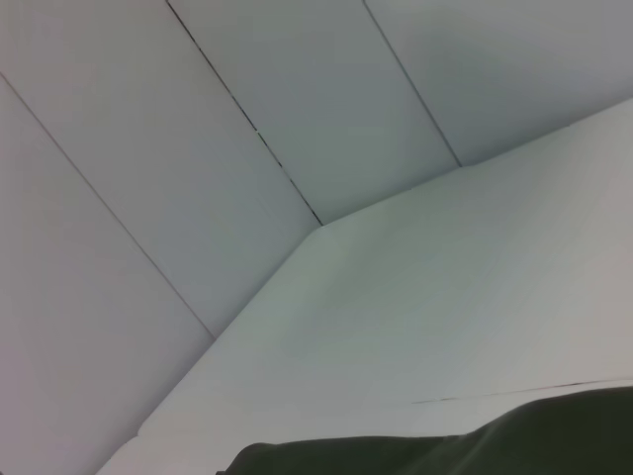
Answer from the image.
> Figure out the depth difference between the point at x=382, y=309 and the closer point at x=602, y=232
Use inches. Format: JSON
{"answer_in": 6.4}
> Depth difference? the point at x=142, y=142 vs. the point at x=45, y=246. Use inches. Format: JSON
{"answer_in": 6.1}
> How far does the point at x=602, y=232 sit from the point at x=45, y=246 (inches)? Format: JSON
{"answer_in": 31.0}
